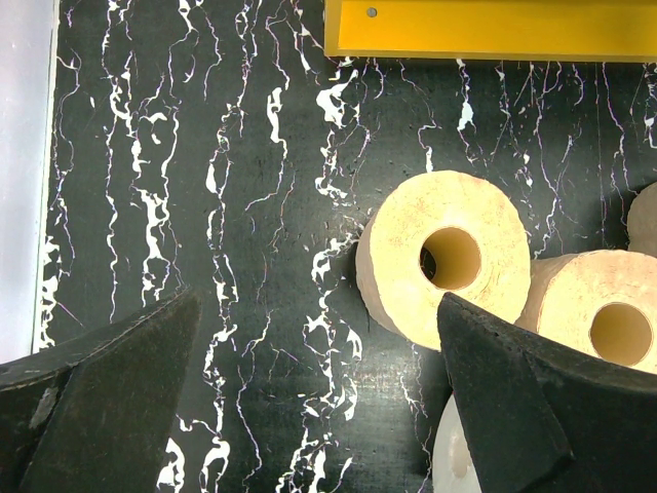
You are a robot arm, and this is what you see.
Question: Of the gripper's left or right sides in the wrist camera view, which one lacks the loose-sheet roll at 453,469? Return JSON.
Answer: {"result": "left"}

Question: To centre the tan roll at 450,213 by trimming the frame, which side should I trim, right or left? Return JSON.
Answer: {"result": "left"}

